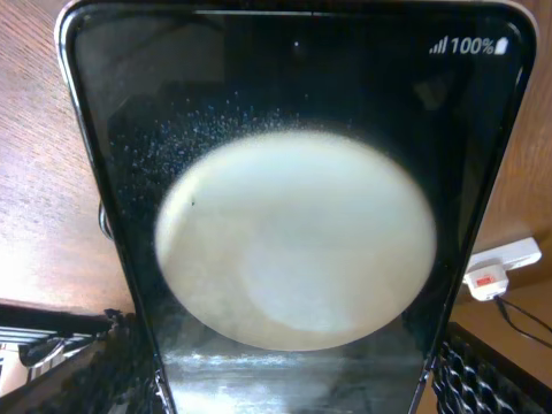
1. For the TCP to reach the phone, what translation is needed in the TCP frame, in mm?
17 mm to the right, 65 mm up and 5 mm back.
